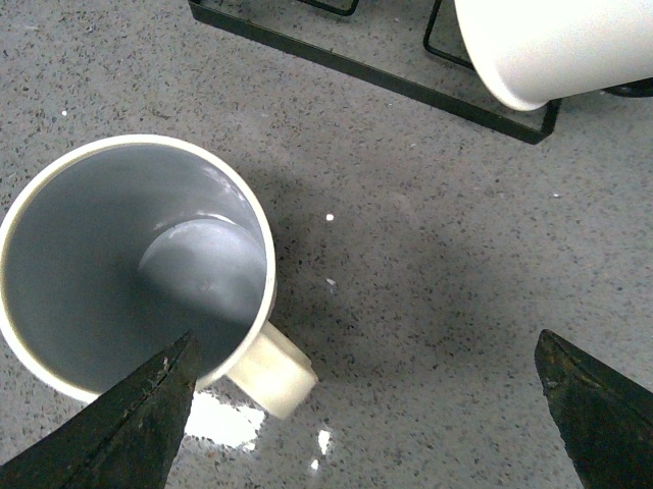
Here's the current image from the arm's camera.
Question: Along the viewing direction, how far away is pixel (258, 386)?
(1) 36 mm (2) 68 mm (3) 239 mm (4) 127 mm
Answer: 4

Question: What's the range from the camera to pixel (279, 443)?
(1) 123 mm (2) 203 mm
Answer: 2

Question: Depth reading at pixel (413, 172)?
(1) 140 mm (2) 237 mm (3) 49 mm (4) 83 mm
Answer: 2

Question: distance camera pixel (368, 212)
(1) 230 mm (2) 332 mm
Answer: 1

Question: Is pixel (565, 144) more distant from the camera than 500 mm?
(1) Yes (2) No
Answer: 2

